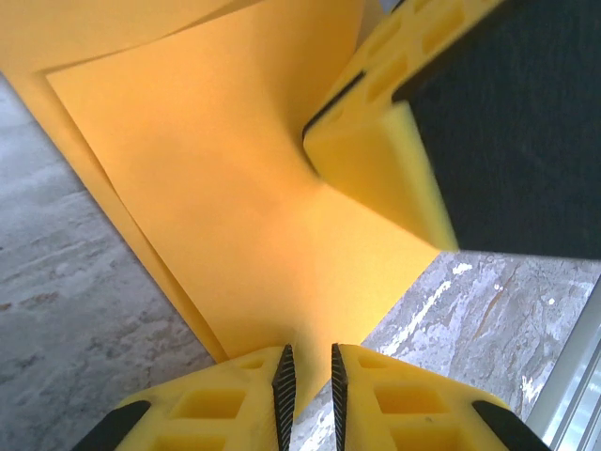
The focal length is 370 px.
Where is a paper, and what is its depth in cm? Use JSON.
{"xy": [191, 117], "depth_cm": 7.9}
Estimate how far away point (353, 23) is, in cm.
10.2
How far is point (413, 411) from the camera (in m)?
0.07
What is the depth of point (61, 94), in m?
0.07
